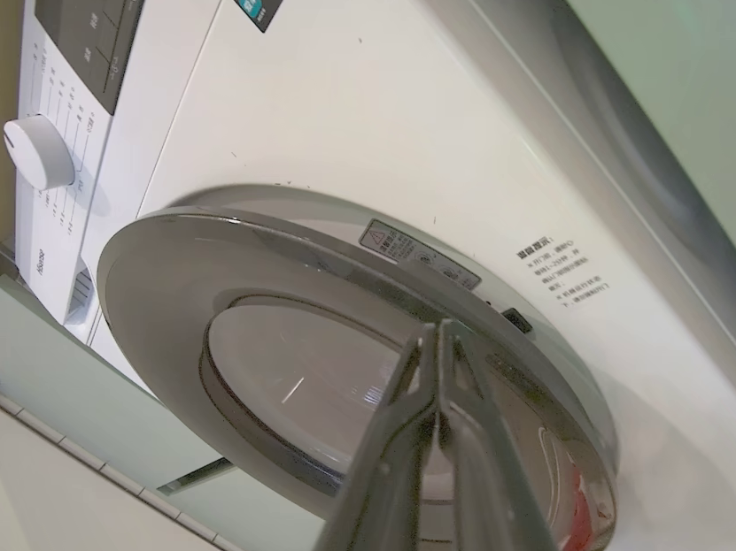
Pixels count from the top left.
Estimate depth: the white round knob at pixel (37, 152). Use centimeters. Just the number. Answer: 34.3
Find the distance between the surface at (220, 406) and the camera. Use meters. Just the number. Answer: 0.507
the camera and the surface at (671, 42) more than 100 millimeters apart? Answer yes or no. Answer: yes
